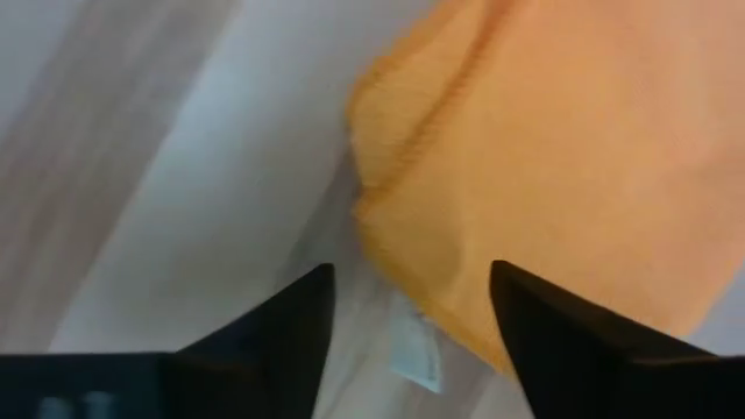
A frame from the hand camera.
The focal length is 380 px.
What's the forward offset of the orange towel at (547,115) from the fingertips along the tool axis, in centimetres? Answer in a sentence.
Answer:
The forward distance from the fingertips along the tool axis to the orange towel at (547,115) is 3.3 centimetres.
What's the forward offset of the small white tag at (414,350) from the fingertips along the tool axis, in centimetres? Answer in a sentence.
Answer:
The forward distance from the fingertips along the tool axis to the small white tag at (414,350) is 0.8 centimetres.
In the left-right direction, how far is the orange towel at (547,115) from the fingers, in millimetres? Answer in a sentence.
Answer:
To line the gripper up with the orange towel at (547,115), it needs to move 47 millimetres right.
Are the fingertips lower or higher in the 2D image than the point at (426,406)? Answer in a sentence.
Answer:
In the 2D image, the fingertips appear higher than the point at (426,406).
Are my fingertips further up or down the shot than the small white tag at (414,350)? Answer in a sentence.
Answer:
In the shot, the fingertips appear further up.
